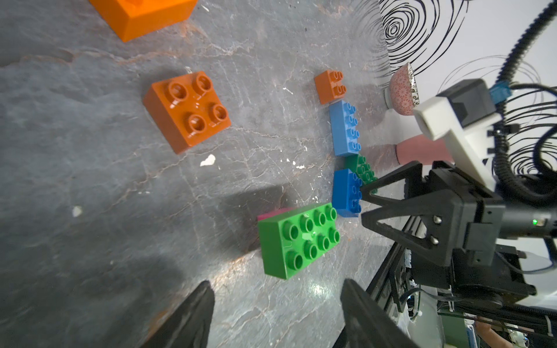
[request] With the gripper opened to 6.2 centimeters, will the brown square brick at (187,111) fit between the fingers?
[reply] yes
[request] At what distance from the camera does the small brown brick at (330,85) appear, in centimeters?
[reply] 23.0
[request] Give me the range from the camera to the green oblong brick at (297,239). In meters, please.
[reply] 0.119
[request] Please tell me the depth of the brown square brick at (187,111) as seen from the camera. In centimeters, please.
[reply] 10.1
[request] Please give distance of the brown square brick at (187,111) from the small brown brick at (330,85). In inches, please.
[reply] 7.2
